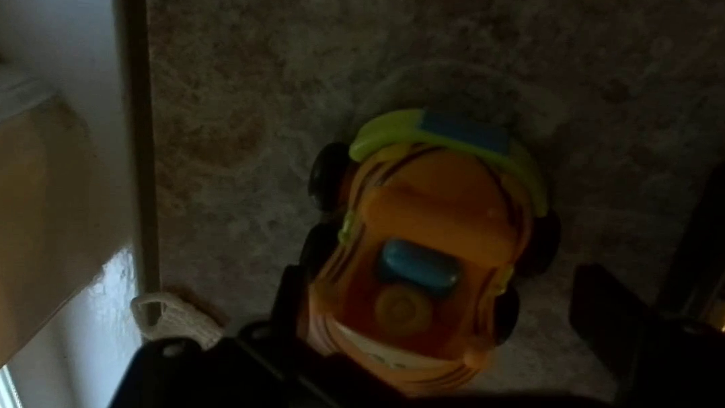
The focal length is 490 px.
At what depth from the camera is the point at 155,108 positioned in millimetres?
227

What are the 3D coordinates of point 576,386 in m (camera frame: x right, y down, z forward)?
(0.109, 0.093, 0.252)

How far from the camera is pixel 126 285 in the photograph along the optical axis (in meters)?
0.377

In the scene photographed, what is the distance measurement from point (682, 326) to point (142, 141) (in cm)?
23.6

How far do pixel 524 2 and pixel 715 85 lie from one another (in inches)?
2.70

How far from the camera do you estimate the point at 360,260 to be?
181mm

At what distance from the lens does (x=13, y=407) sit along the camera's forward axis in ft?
1.260

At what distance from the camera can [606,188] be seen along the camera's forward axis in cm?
19.5

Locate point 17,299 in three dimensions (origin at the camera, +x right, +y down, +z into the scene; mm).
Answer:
(-210, 58, 294)

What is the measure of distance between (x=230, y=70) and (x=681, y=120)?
0.172 m

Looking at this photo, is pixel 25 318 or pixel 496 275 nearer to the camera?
pixel 496 275

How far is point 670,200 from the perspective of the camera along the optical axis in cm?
19.2

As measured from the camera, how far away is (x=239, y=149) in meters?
0.227

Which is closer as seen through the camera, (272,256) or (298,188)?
(298,188)

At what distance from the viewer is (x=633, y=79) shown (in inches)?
6.79

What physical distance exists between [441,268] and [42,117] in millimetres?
246

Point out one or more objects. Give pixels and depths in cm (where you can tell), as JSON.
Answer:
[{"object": "window ledge", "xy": [112, 138]}, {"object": "stone-patterned tabletop", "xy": [239, 71], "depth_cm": 20.7}, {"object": "orange toy car", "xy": [434, 212], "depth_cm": 15.2}]

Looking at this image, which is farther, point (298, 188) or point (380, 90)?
point (298, 188)
